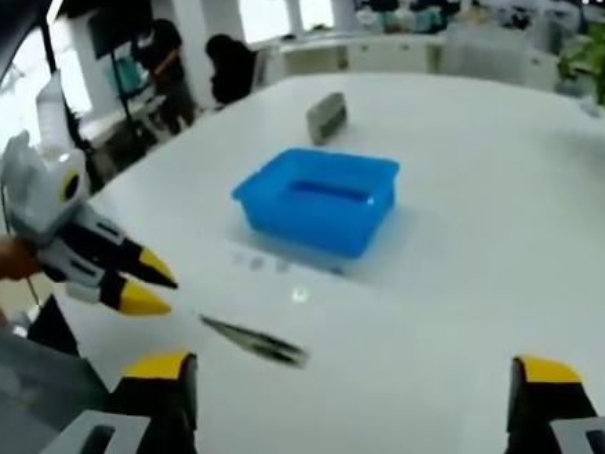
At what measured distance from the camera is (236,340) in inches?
9.91

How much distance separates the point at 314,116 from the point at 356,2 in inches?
224.47

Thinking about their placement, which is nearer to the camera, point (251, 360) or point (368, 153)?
point (251, 360)

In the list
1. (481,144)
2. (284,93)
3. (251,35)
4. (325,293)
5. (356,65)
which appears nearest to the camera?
(325,293)

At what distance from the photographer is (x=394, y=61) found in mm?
2200

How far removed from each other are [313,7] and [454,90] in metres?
5.417

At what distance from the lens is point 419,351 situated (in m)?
0.204

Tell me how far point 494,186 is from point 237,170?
0.424 m

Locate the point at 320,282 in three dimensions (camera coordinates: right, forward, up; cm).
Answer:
(1.7, 28.4, -5.4)

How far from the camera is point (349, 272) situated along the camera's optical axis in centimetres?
28.6

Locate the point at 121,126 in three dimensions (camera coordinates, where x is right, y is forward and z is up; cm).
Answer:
(-133.3, 172.8, 68.8)

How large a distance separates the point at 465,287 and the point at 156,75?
7.969 ft

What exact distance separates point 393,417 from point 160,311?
20.7 centimetres

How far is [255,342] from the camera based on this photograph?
0.245 meters

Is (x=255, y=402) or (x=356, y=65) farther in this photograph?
(x=356, y=65)

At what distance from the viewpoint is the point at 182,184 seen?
534 millimetres

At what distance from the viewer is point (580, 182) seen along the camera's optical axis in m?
0.293

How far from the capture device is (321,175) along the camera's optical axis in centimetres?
39.7

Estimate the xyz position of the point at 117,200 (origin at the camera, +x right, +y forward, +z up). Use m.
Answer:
(-0.417, 0.559, 0.052)

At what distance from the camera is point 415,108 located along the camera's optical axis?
2.007 ft

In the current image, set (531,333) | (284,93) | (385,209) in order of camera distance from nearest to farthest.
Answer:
(531,333)
(385,209)
(284,93)

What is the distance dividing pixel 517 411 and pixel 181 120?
8.710ft

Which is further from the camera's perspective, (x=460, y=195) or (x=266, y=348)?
(x=460, y=195)
